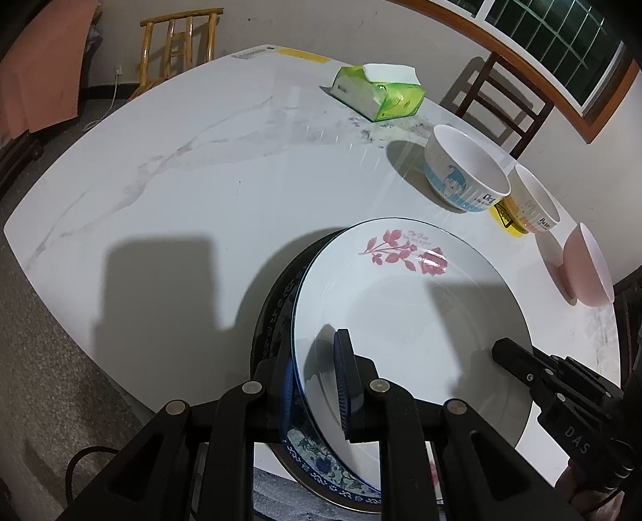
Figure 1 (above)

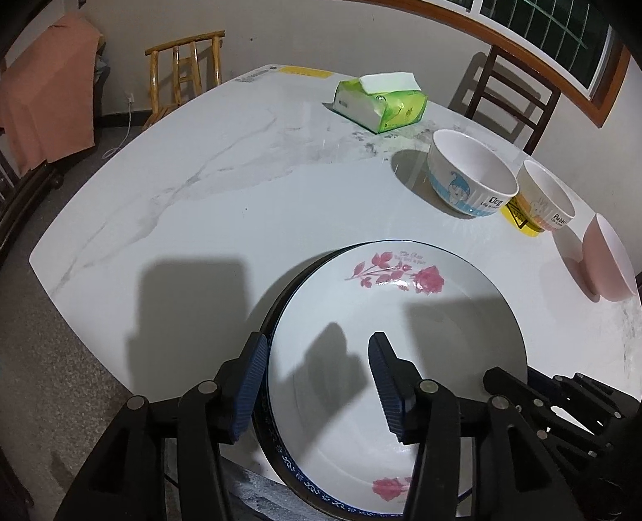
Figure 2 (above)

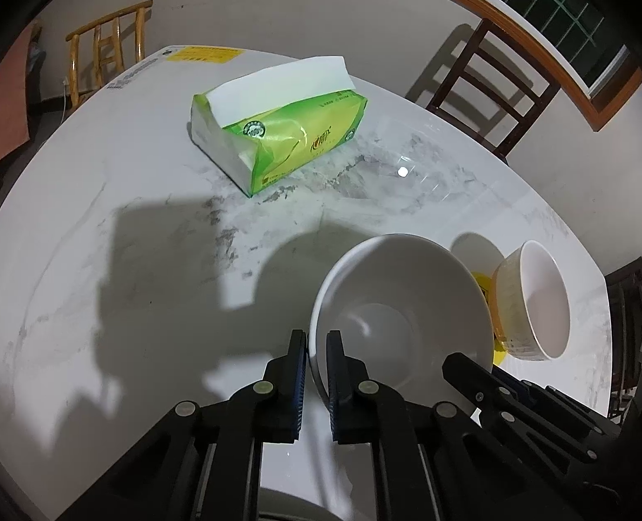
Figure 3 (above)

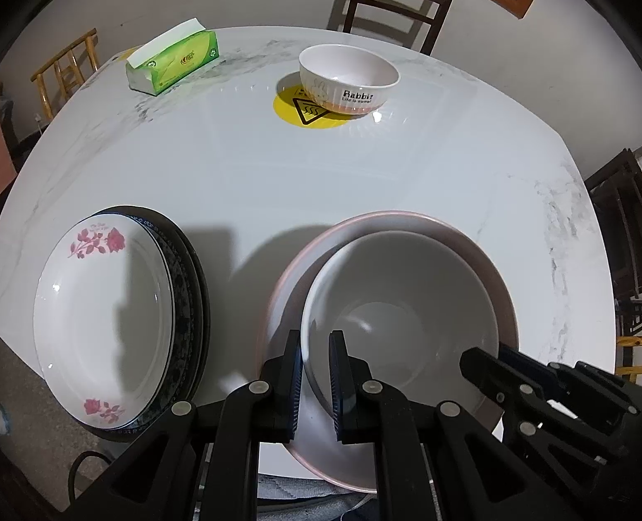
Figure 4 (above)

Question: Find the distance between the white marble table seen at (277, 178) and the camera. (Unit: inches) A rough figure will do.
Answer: 9 in.

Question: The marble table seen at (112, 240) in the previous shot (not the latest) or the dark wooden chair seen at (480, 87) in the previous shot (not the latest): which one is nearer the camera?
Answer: The marble table.

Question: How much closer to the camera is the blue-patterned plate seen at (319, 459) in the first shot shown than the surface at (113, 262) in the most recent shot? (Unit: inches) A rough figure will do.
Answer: 3 in.

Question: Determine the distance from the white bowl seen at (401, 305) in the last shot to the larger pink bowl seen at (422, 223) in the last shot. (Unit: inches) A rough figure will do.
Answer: 2 in.

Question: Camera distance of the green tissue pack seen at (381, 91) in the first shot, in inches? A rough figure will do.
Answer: 11 in.

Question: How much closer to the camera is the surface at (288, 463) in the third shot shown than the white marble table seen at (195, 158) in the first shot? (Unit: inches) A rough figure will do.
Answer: 4 in.

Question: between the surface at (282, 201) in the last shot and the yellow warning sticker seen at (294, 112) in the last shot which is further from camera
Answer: The yellow warning sticker seen at (294, 112) in the last shot.

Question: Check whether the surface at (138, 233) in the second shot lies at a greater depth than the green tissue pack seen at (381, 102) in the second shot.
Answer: No.

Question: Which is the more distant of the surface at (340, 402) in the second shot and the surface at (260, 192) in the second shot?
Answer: The surface at (260, 192) in the second shot.

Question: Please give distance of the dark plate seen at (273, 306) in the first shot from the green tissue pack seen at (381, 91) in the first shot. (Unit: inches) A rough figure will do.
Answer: 13 in.

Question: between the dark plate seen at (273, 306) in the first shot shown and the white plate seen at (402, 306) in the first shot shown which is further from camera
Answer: The white plate.

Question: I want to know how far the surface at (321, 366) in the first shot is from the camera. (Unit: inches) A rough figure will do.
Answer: 4 in.

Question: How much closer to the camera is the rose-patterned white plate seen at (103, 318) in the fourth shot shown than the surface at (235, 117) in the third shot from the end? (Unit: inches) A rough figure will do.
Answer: 7 in.

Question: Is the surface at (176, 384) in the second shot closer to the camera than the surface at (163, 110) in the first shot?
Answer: Yes.

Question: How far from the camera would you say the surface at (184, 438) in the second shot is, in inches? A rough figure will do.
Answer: 2 in.

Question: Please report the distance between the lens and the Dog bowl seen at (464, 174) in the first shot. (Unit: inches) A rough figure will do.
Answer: 8 in.

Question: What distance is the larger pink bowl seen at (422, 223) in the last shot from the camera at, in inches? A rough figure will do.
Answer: 5 in.

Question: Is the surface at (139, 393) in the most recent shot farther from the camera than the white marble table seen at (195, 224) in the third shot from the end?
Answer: No.

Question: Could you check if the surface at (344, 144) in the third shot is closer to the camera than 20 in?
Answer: Yes.

